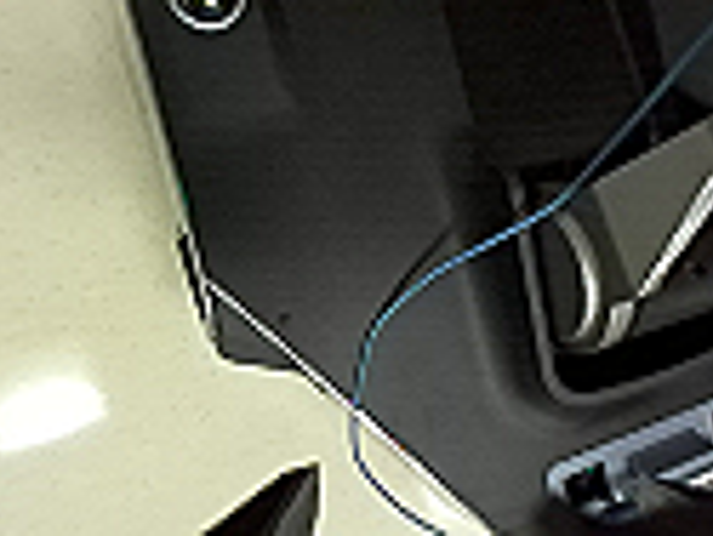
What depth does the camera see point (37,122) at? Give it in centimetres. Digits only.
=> 61
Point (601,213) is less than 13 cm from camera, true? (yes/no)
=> no
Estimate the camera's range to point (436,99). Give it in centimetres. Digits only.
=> 39
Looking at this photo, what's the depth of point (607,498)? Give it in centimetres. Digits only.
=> 41
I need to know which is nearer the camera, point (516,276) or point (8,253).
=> point (516,276)
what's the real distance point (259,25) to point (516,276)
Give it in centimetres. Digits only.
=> 26
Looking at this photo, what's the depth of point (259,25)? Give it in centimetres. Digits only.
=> 37
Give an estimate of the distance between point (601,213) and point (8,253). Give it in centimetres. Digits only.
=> 63
